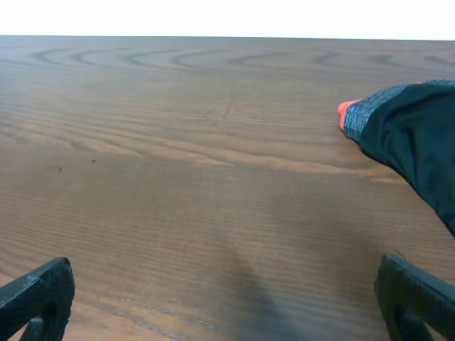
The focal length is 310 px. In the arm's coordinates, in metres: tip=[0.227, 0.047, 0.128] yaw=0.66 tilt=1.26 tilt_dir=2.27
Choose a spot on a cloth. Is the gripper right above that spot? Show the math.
Cloth: at (445, 131)
Going straight down, the gripper lands: below the image
Offset right in the image ~ 0.200 m
Offset up in the image ~ 0.191 m
Image right, in the arm's axes = (cos(yaw), sin(yaw)) = (cos(0.66), sin(0.66)) = (0.790, 0.613)
Image up, in the arm's axes = (-sin(yaw), cos(yaw)) = (-0.613, 0.790)
Move = offset right * image right + offset up * image up = 0.200 * (0.790, 0.613) + 0.191 * (-0.613, 0.790) = (0.041, 0.273) m
Goal = tip + move = (0.227, 0.047) + (0.041, 0.273) = (0.268, 0.320) m
Length of the move = sqrt(0.041**2 + 0.273**2) = 0.276 m
Lined up (within 0.02 m)? 0.276 >= 0.02, so no
